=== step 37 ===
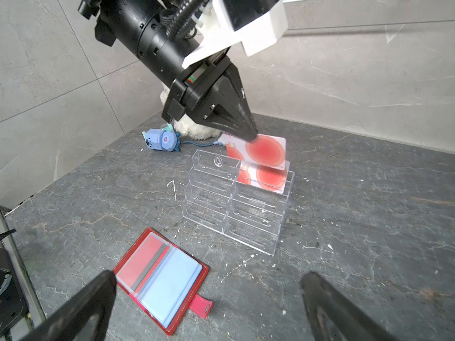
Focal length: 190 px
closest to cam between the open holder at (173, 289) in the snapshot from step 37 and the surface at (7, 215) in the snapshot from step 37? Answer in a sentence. Between the open holder at (173, 289) in the snapshot from step 37 and the surface at (7, 215) in the snapshot from step 37, the one that comes first in depth is the open holder at (173, 289) in the snapshot from step 37.
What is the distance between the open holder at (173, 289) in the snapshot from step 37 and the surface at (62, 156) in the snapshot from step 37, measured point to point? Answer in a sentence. Measured in 3D, the distance from the open holder at (173, 289) in the snapshot from step 37 to the surface at (62, 156) in the snapshot from step 37 is 621 mm.
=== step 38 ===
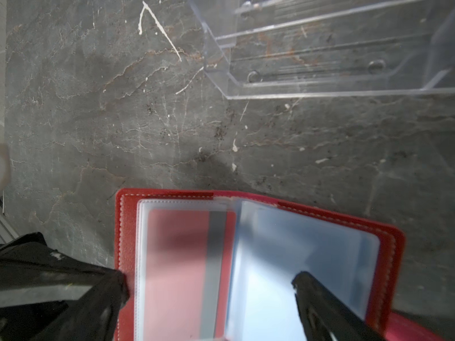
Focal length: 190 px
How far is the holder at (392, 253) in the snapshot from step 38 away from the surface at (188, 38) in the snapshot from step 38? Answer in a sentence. The estimated distance from the surface at (188, 38) in the snapshot from step 38 to the holder at (392, 253) in the snapshot from step 38 is 176 mm.
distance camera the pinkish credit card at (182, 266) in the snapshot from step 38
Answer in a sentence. Along the camera's viewing axis, the pinkish credit card at (182, 266) in the snapshot from step 38 is 111 mm out.
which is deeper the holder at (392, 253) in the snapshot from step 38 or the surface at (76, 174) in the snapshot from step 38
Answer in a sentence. When the holder at (392, 253) in the snapshot from step 38 and the surface at (76, 174) in the snapshot from step 38 are compared by camera distance, the farther is the surface at (76, 174) in the snapshot from step 38.
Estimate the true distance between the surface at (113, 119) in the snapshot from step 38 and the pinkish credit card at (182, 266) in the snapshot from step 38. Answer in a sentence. A straight line from the surface at (113, 119) in the snapshot from step 38 to the pinkish credit card at (182, 266) in the snapshot from step 38 would be 156 mm long.
